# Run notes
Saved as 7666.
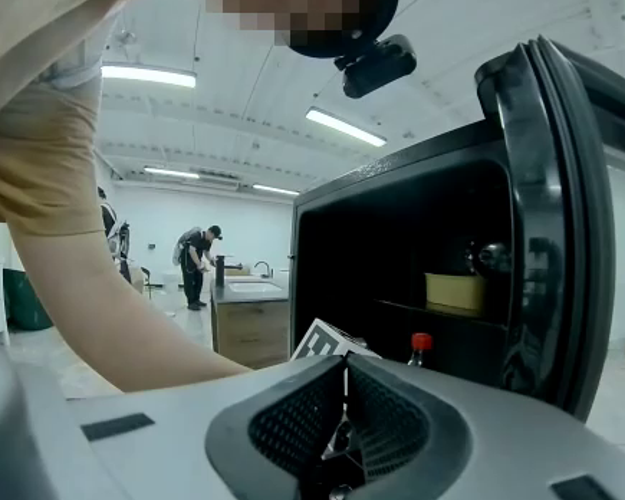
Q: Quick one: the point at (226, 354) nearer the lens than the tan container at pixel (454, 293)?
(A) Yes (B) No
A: (B)
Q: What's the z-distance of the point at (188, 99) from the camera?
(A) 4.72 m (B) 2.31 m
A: (B)
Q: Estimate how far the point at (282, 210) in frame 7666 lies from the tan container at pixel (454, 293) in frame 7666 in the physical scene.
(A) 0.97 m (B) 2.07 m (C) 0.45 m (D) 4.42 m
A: (D)
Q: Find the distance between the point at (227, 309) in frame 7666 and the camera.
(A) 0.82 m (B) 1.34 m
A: (A)
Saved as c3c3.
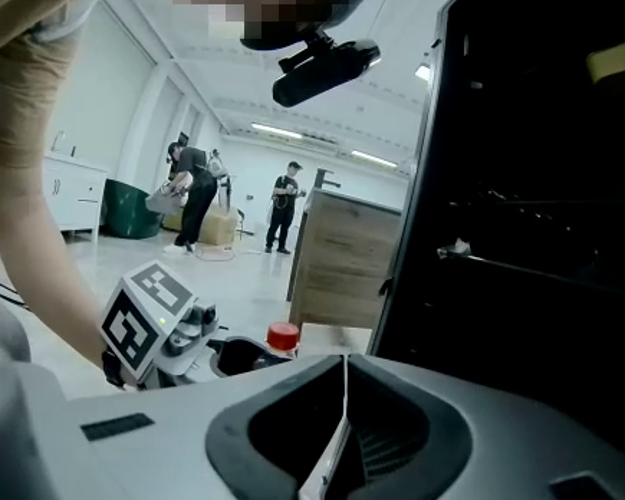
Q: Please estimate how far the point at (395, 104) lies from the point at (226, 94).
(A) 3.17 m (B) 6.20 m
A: (A)
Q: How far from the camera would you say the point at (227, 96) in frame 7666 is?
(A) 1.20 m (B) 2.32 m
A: (B)
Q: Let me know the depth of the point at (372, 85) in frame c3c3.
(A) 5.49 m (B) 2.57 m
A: (B)
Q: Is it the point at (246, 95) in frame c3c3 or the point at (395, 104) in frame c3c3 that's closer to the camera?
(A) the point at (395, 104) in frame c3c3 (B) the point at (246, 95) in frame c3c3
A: (A)
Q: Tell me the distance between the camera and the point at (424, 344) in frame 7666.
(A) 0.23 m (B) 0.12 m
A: (A)
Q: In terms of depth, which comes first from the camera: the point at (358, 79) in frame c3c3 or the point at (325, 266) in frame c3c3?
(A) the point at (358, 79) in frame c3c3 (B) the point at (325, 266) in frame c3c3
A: (B)
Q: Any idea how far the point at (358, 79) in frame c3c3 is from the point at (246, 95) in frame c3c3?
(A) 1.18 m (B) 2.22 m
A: (B)
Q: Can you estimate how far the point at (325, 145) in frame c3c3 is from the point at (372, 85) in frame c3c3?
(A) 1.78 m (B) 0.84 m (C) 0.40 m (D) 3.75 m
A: (A)
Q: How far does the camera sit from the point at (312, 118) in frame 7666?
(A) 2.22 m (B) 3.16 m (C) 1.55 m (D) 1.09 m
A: (A)
